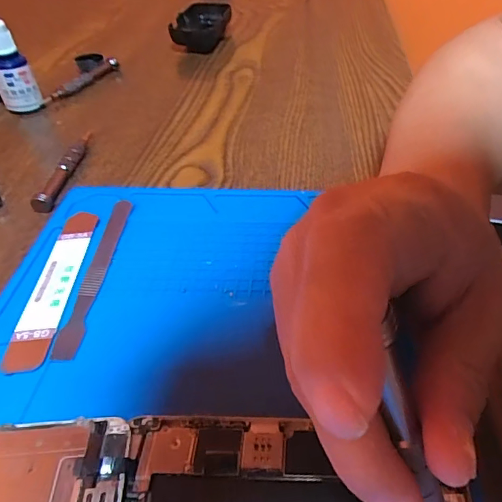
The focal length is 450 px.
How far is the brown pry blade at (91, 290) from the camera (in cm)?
25.3
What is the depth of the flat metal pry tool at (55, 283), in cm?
24.6
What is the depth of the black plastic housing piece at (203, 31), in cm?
53.6
